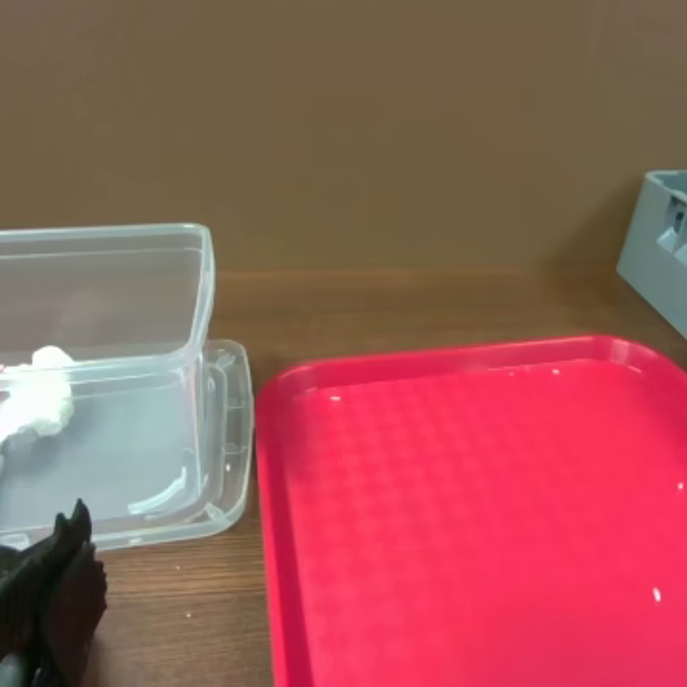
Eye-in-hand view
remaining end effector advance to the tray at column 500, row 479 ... 21.7 centimeters.
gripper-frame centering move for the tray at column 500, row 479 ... Right by 6.1 centimeters, then down by 15.5 centimeters.
